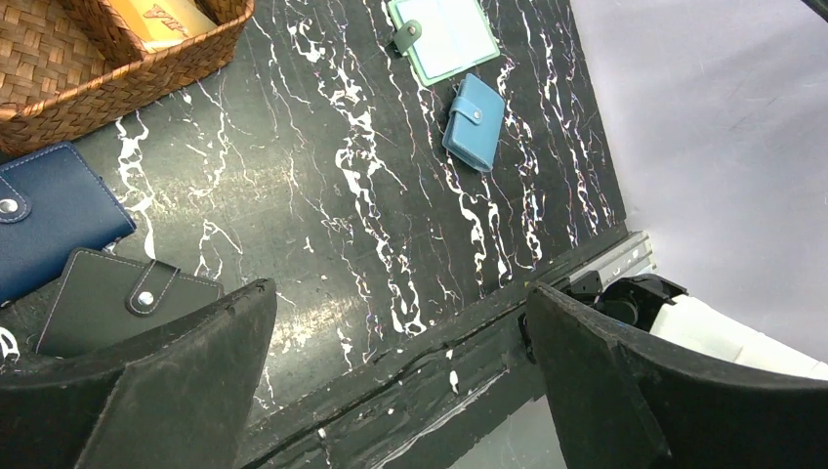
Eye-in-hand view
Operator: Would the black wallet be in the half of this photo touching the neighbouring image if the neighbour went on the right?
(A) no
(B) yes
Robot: A
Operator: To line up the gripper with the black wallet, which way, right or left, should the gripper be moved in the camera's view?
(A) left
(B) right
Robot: A
